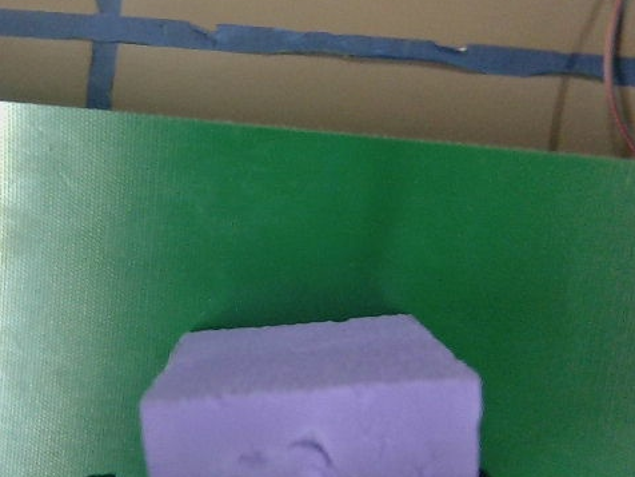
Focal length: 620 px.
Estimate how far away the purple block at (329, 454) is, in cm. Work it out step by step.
Actual size ≈ 6.6 cm
Edge pixels: (145, 459), (479, 451)
Size in pixels = √((479 - 145)² + (459 - 451)²) = 334 px
Depth = focal length × actual size / size in pixels = 620 × 6.6 / 334 = 12.3 cm
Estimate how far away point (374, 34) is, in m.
0.22
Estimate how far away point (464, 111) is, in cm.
22.1
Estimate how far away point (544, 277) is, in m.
0.16
